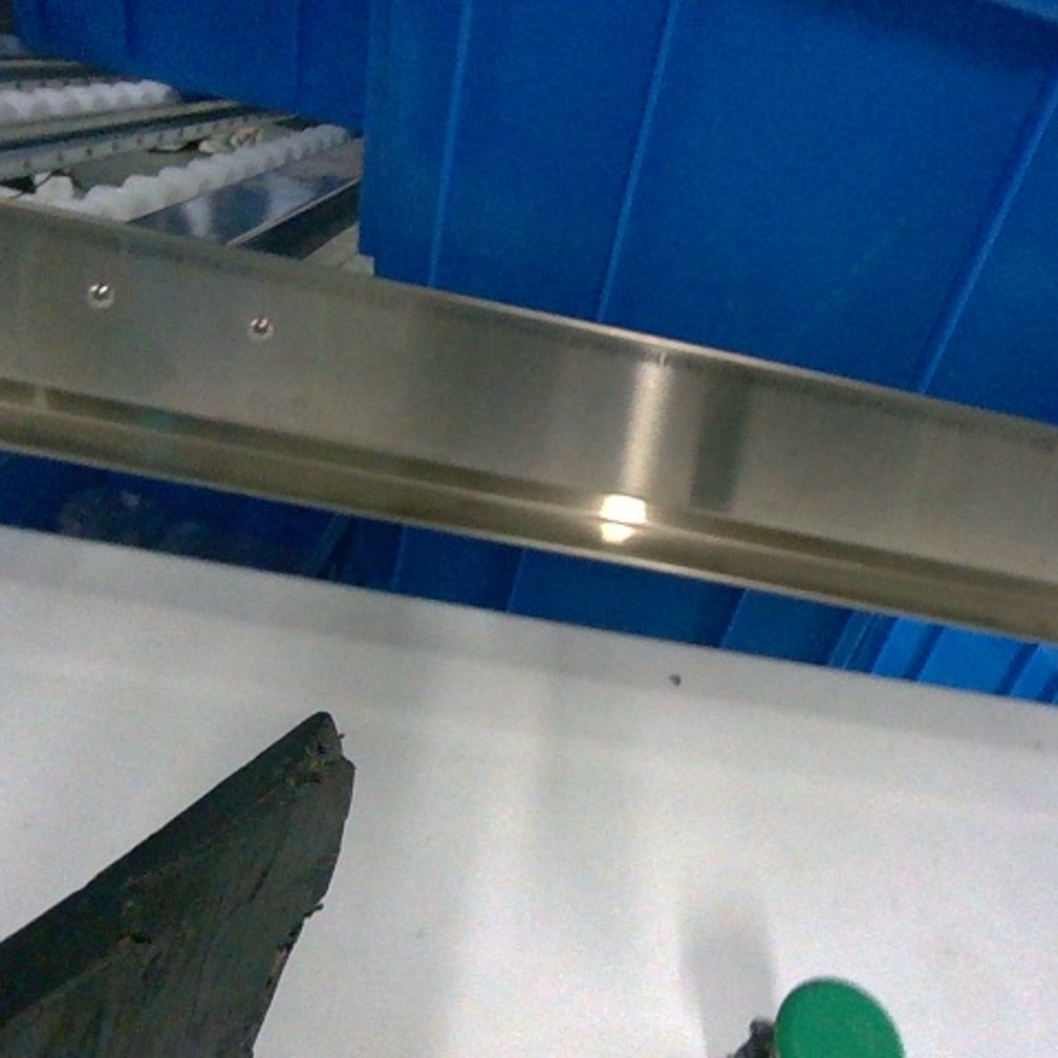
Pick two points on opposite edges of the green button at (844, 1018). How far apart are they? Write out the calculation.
Actual size ≈ 3.3 cm
Endpoints: (776, 1018), (889, 1018)
Size in the image = 889 - 776 = 113 px
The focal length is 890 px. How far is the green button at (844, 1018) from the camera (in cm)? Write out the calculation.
Distance from the camera = focal length × actual size / size in the image = 890 × 3.3 / 113 = 26.0 cm
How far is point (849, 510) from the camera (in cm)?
35.3
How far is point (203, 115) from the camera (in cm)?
73.2
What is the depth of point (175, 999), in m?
0.069
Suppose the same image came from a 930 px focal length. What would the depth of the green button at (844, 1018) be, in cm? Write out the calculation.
Distance from the camera = focal length × actual size / size in the image = 930 × 3.3 / 113 = 27.2 cm
